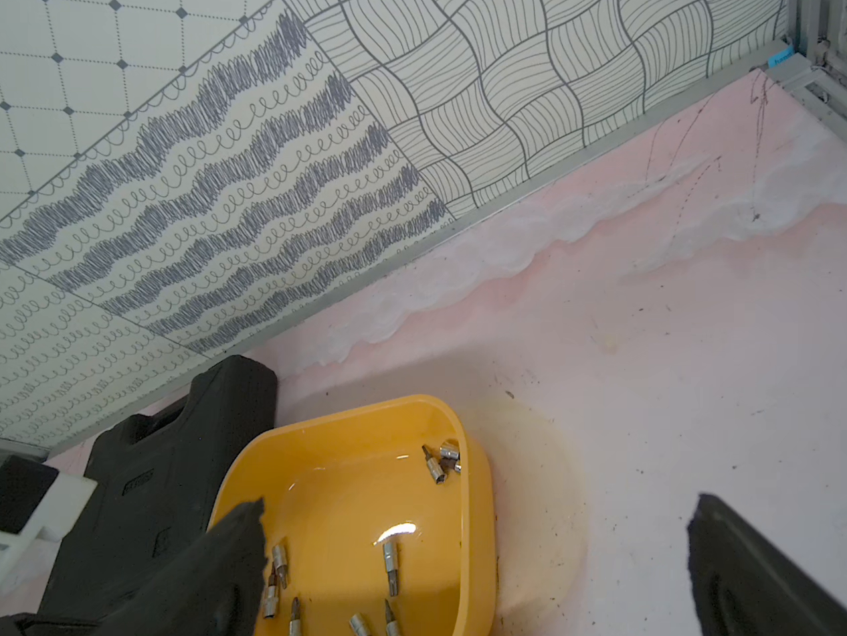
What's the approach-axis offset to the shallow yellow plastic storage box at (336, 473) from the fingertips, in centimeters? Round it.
Something like 22 cm.
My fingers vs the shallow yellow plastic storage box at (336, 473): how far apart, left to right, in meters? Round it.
Looks like 0.13 m left.
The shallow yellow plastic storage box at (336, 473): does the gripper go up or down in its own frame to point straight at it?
Shift down.
